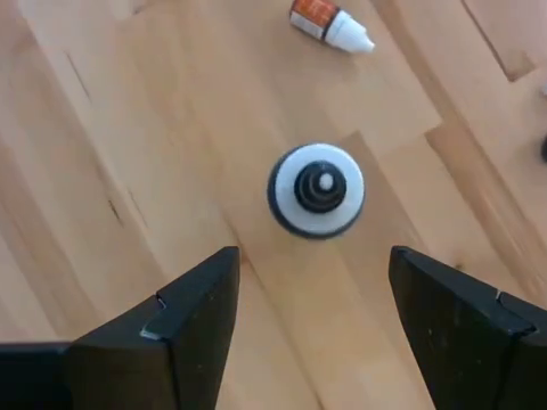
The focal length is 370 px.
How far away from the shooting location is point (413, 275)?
0.307ft

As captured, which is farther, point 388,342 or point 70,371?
point 388,342

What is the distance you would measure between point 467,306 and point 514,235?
0.154m

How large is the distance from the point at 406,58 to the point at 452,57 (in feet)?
0.085

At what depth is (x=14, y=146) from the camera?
21.6 cm

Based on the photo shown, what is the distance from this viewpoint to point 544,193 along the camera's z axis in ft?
0.637

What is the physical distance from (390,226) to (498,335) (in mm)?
140

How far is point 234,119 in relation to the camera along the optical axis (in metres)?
0.209

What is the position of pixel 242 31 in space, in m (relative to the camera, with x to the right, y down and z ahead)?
(-0.017, -0.099, 0.211)

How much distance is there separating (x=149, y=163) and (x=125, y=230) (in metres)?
0.040

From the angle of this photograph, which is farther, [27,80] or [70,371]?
[27,80]

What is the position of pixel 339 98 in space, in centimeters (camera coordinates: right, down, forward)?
(3.7, -5.9, 20.5)

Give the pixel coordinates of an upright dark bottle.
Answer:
(316, 190)

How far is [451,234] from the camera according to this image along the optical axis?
0.197 meters

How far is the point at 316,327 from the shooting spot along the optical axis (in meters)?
0.200

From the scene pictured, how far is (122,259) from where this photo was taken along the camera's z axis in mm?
209

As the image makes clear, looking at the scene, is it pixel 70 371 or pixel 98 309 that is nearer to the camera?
pixel 70 371

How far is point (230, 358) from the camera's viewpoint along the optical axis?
0.202 metres
